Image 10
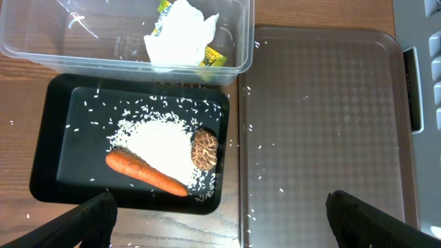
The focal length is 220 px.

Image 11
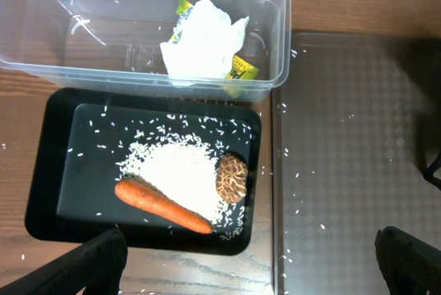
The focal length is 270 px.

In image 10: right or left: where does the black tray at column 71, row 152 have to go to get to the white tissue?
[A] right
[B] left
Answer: [A]
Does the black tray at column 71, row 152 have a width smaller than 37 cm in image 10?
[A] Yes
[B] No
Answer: [A]
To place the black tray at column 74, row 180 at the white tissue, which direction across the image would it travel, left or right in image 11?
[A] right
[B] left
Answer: [A]
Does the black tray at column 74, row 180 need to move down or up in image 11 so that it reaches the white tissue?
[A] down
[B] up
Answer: [B]
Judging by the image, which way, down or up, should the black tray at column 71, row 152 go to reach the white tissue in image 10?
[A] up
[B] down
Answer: [A]
